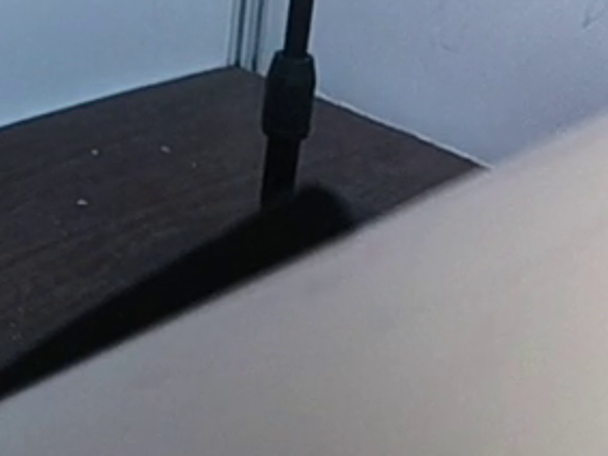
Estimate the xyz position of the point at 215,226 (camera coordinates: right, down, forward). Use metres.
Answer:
(-0.060, -0.001, 0.495)

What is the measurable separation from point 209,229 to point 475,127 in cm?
34.8

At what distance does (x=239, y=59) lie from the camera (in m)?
0.855

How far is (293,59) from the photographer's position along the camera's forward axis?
13.35 inches

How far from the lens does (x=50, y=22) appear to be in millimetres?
629

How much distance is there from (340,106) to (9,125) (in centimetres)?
32.8

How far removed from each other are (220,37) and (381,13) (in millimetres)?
195

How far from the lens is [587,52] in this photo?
0.622m

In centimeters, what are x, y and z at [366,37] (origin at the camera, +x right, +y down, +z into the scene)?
(6.9, -20.6, 76.7)

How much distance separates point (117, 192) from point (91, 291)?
4.92 inches

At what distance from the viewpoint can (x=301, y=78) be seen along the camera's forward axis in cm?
34.1

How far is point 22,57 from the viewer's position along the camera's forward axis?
2.037 feet

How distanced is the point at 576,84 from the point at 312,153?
0.258 m

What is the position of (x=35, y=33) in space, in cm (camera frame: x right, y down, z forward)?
(-24.4, -18.3, 62.2)

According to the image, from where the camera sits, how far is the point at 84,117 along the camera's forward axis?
63.3 centimetres

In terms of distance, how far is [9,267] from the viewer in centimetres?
42.0

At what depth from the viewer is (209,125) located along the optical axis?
64.8 centimetres
